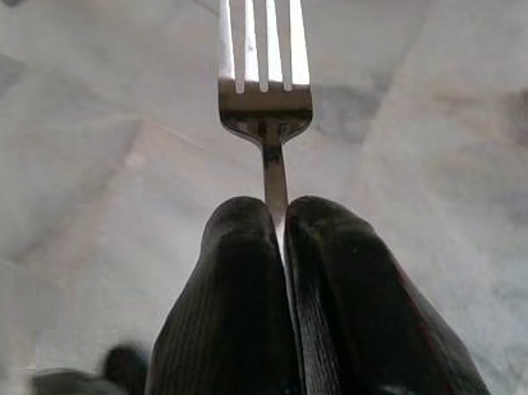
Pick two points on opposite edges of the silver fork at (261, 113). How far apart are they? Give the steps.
True size ≈ 2.2 cm
Edges: (220, 113), (311, 113)
Size in pixels = 311 - 220 = 91 px
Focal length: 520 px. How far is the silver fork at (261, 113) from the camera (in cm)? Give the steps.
Distance from the camera = focal length * true size / size in pixels = 520 * 2.2 / 91 = 12.6 cm
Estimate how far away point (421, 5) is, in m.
0.822
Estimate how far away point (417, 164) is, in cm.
73.4
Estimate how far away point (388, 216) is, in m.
0.711
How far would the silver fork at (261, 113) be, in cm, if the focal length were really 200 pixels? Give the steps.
Distance from the camera = focal length * true size / size in pixels = 200 * 2.2 / 91 = 4.8 cm
